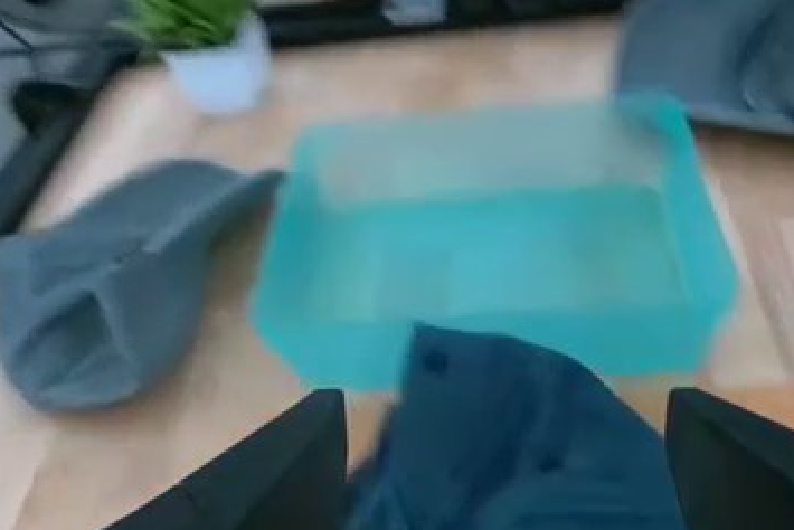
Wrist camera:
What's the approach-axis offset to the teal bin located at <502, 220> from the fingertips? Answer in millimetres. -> 394 mm
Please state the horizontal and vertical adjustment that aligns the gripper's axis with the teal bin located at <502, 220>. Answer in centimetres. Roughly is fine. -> 4 cm right and 7 cm down
